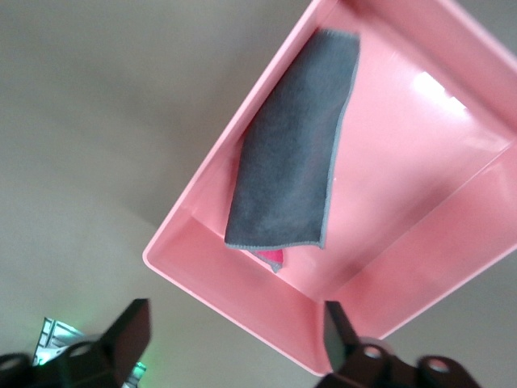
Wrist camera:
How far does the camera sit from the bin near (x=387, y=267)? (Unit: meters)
0.350 meters
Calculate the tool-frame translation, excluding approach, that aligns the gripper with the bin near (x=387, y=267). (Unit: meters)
right 0.155 meters / down 0.043 meters
